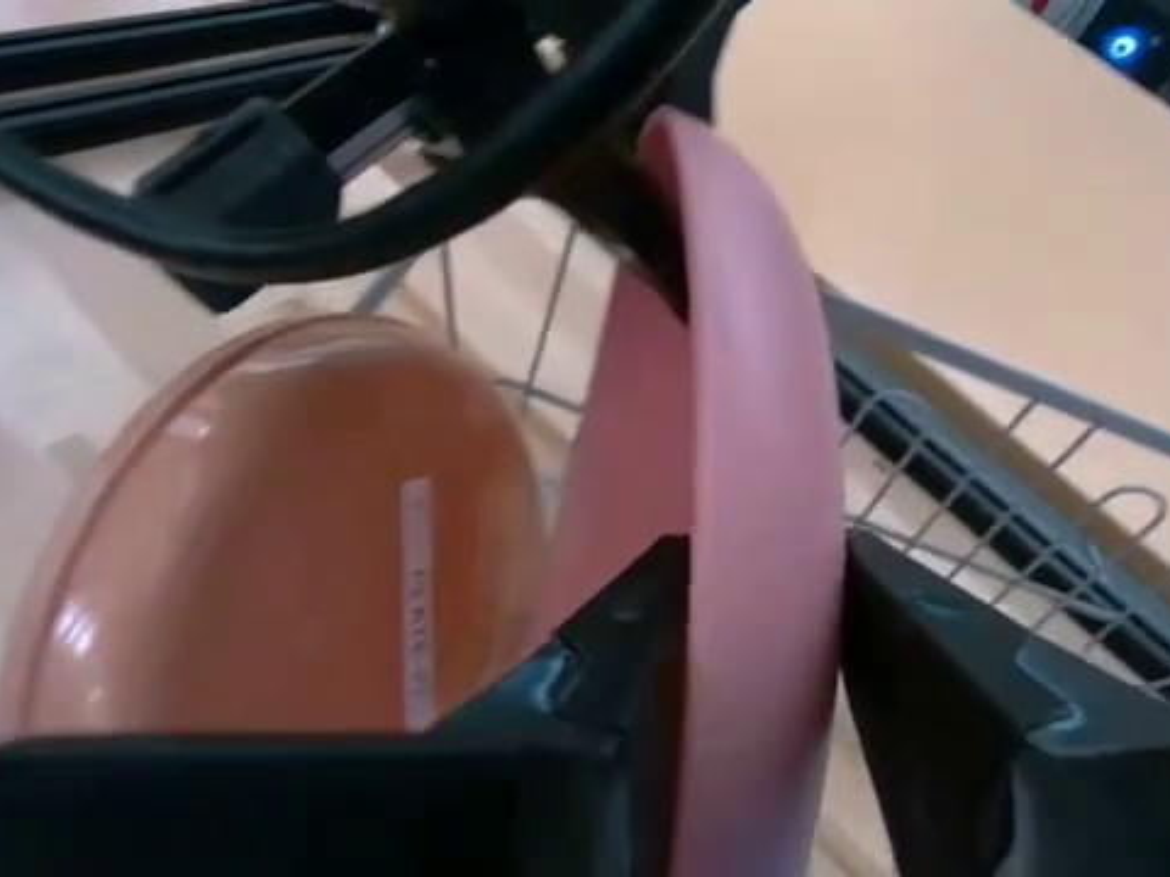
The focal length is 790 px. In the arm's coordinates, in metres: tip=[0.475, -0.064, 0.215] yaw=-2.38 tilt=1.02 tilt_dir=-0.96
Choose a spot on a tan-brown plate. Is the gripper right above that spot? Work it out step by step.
Tan-brown plate: at (259, 539)
Where the gripper would land: (769, 568)
Offset right in the picture ≈ -0.083 m
Offset up in the picture ≈ 0.026 m
Picture right, in the arm's axes = (cos(yaw), sin(yaw)) = (cos(-2.38), sin(-2.38)) = (-0.724, -0.690)
Picture up, in the arm's axes = (-sin(yaw), cos(yaw)) = (0.690, -0.724)
Move = offset right × picture right + offset up × picture up = -0.083 × (-0.724, -0.690) + 0.026 × (0.690, -0.724) = (0.078, 0.038) m
Target = tip + move = (0.475, -0.064) + (0.078, 0.038) = (0.553, -0.026) m
Distance to move = √(0.078² + 0.038²) = 0.087 m
Lined up (within 0.02 m)? 0.087 ≥ 0.02, so no
